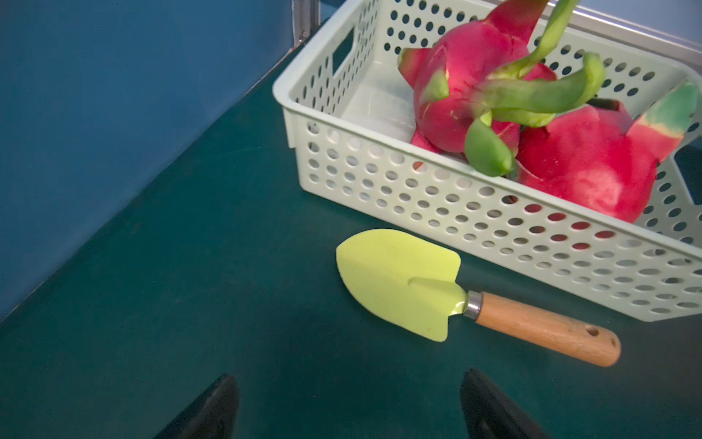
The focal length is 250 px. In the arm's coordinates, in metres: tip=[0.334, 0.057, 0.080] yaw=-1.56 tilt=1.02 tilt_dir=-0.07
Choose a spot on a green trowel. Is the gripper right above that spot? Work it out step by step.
Green trowel: pixel (398, 281)
Going straight down, the gripper lands at: (332, 379)
Gap right in the image ≈ 0.048 m
Gap up in the image ≈ 0.059 m
Image right, in the arm's axes = (cos(yaw), sin(yaw)) = (cos(-1.56), sin(-1.56)) = (0.011, -1.000)
Image up, in the arm's axes = (-sin(yaw), cos(yaw)) = (1.000, 0.011)
Move = gap right × image right + gap up × image up = 0.048 × (0.011, -1.000) + 0.059 × (1.000, 0.011) = (0.060, -0.047) m
Target = tip + move = (0.334, 0.057) + (0.060, -0.047) = (0.394, 0.010) m
Length of the move = √(0.060² + (-0.047)²) = 0.076 m
Lined up (within 0.02 m)? 0.076 ≥ 0.02, so no
